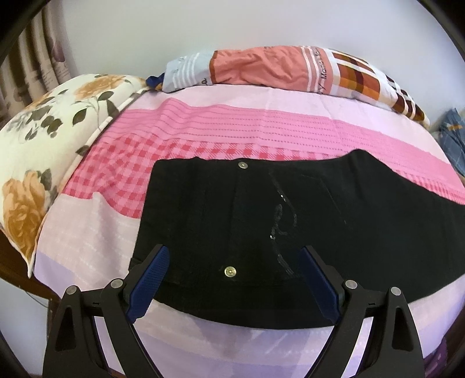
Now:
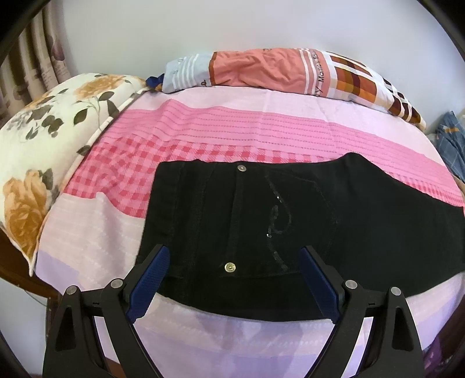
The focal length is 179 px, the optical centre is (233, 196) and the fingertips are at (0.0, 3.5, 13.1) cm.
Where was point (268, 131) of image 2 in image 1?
[271, 128]
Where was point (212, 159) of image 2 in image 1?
[212, 157]
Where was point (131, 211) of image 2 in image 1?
[128, 212]
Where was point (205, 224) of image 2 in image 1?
[204, 225]
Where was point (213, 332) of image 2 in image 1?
[213, 340]
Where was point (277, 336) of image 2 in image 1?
[279, 344]
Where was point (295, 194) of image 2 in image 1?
[300, 192]
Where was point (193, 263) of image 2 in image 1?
[191, 266]
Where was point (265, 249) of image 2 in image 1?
[268, 252]
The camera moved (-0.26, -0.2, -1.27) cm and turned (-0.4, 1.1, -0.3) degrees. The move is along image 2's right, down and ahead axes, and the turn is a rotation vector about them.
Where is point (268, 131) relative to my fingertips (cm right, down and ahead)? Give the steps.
Match in image 1: (271, 128)
Lens distortion: small
Corrected for the turn = (271, 128) rotated by (0.4, -1.1, 0.3) degrees = (268, 127)
Disparity in y = 127 - 131 = -4 px, too small to triangulate
Depth by eye ≈ 32.4 cm
Right of the camera ≈ 6.9 cm
Down from the camera ≈ -12.5 cm
From the fingertips = (right, down, depth) - fingertips = (6.9, -12.5, 32.4) - (0.0, 3.5, 13.1) = (6.9, -16.0, 19.3) cm
Would the fingertips close on that exact spot? no
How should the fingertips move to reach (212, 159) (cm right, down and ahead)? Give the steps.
Match in image 1: (212, 157)
Lens distortion: small
Corrected for the turn = (212, 157) rotated by (0.4, -1.1, 0.3) degrees = (209, 155)
Disparity in y = 155 - 159 = -4 px, too small to triangulate
Depth by eye ≈ 28.3 cm
Right of the camera ≈ -3.4 cm
Down from the camera ≈ -6.0 cm
From the fingertips = (right, down, depth) - fingertips = (-3.4, -6.0, 28.3) - (0.0, 3.5, 13.1) = (-3.4, -9.5, 15.2) cm
Would the fingertips close on that exact spot? no
